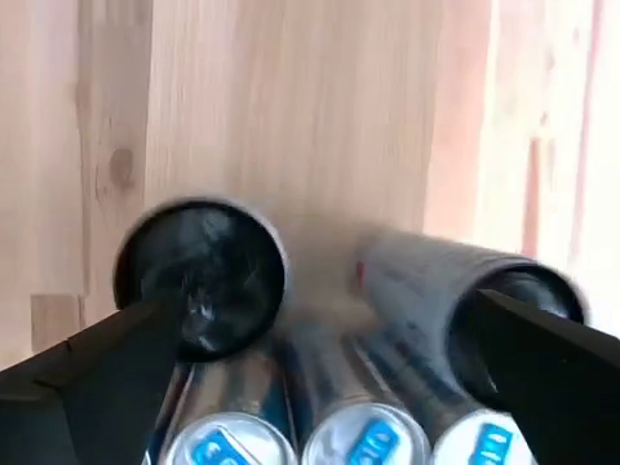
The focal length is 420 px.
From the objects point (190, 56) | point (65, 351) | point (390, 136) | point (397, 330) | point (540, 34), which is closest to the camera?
point (65, 351)

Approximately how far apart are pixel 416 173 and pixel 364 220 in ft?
0.16

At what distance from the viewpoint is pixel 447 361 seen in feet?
0.49

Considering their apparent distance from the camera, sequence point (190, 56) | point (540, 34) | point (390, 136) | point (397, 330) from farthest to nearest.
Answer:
point (540, 34) → point (390, 136) → point (190, 56) → point (397, 330)

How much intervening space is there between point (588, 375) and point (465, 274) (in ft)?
0.27

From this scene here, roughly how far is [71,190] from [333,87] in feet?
0.69

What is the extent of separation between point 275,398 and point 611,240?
0.34 m

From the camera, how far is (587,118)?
0.36m

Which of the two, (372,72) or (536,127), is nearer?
(372,72)

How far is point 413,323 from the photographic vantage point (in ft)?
0.56

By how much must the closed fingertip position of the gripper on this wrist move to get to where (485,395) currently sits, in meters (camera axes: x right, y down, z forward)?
(0.055, 0.040, 0.041)

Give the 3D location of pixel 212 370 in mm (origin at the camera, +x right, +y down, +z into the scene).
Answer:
(-47, 67, 201)

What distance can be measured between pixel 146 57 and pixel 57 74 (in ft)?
0.22

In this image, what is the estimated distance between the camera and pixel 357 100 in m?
0.29

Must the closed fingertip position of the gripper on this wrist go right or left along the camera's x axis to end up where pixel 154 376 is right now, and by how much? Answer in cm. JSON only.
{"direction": "left", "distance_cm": 4.0}

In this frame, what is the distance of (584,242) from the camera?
1.213ft

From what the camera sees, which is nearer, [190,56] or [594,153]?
[190,56]

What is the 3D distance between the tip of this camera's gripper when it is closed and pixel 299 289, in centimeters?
18.8

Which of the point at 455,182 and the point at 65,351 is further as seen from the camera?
the point at 455,182

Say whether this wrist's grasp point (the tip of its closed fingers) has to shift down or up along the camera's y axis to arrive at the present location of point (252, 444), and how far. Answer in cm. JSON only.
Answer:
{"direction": "down", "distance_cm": 6.5}

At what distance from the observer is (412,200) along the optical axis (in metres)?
0.30

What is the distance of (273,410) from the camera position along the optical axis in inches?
6.86

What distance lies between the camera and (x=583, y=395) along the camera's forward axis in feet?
0.24

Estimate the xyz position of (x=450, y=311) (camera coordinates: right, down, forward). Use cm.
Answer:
(4.9, 2.8, 14.7)

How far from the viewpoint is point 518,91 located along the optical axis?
0.35 metres

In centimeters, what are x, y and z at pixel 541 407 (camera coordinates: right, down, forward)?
(4.5, 3.4, 8.3)

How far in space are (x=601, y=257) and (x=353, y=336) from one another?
0.24m
